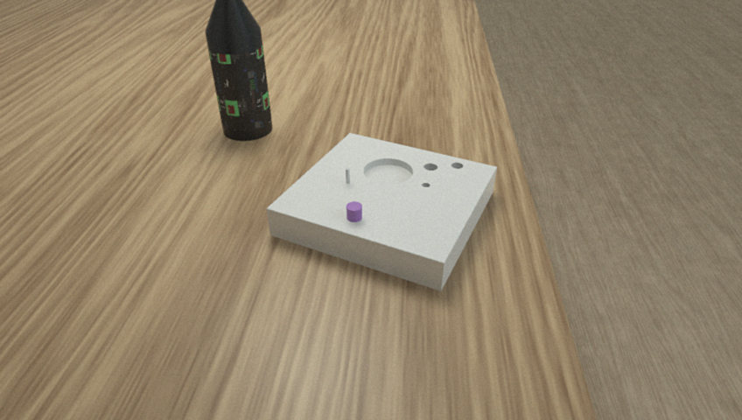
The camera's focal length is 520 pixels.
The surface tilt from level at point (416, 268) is 90°.
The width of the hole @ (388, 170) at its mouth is 5.3 cm.
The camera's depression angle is 36°.
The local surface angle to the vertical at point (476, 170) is 90°.
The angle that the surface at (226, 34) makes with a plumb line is 26°.
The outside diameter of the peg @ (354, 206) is 1.5 cm.
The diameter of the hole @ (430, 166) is 1.5 cm.
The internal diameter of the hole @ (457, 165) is 1.3 cm.
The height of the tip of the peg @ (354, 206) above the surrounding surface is 1.3 cm.
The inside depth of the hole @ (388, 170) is 0.8 cm.
